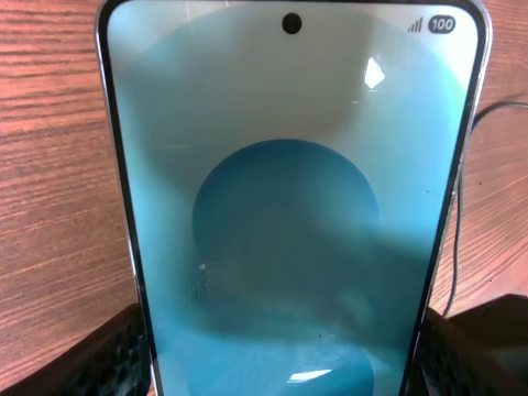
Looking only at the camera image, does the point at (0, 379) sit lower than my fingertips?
yes
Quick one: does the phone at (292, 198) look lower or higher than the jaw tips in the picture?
higher
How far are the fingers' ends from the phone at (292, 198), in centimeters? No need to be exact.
4 cm
